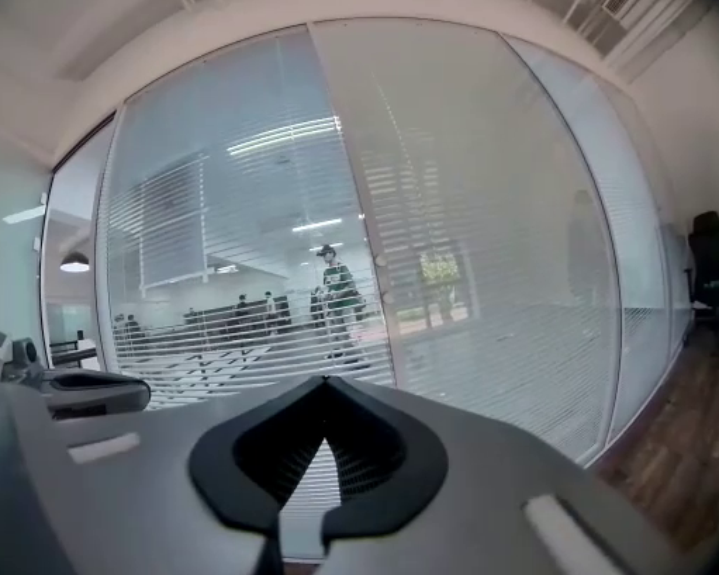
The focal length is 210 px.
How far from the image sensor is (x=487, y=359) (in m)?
0.520

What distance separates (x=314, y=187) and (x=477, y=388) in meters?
0.683

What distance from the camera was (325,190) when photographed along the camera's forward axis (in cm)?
50.4

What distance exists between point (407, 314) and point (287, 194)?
426mm

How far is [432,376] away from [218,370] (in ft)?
1.829

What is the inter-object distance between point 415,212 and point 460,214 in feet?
0.409

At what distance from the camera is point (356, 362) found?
0.499 m

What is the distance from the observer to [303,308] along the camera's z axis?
494mm

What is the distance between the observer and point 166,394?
0.455 meters

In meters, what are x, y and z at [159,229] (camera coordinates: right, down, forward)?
(-0.606, -0.177, 0.470)

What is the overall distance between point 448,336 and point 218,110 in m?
0.997

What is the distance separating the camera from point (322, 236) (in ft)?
1.644

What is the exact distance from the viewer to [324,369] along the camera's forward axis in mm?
493

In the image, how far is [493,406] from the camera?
0.519 meters

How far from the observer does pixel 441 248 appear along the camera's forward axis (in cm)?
51.7

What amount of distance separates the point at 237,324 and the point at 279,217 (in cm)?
29.6

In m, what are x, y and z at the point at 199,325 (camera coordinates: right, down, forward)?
(-0.429, 0.107, 0.474)

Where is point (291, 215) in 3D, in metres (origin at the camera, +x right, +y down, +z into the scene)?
(-0.168, -0.182, 0.498)
